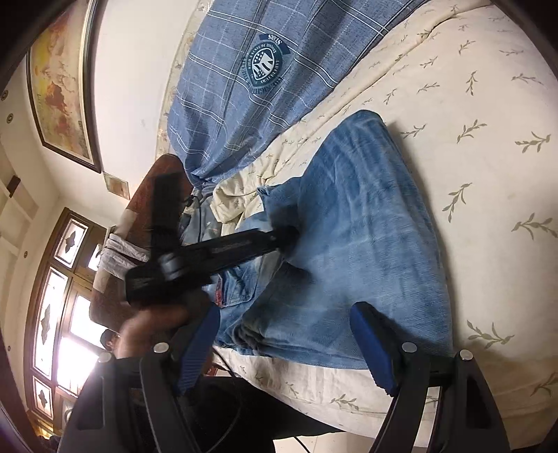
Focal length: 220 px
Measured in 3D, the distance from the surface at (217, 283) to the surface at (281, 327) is 20.9 cm.
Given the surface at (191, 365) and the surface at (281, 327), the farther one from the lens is the surface at (281, 327).
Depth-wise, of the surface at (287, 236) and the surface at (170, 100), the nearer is the surface at (287, 236).
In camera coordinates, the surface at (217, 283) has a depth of 34.4 cm.
